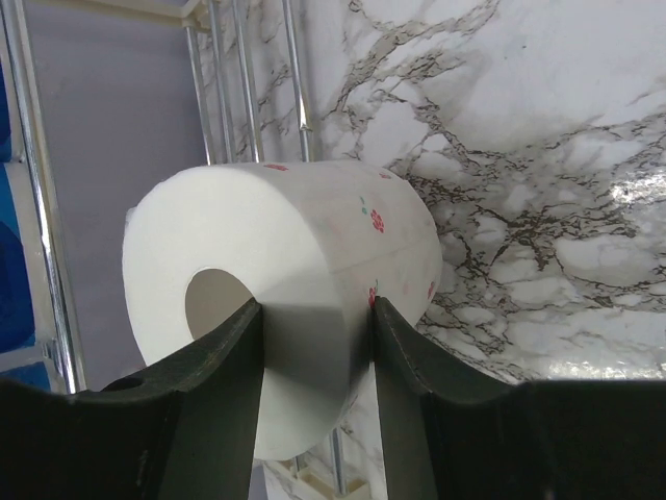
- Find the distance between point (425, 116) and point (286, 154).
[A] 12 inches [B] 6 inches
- B
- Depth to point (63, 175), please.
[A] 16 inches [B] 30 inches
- A
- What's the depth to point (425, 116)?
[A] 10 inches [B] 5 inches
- A
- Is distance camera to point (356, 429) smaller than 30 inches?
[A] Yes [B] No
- A
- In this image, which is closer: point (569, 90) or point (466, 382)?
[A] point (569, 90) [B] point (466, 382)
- B
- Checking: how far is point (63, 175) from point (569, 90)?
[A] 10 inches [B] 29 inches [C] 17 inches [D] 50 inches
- C
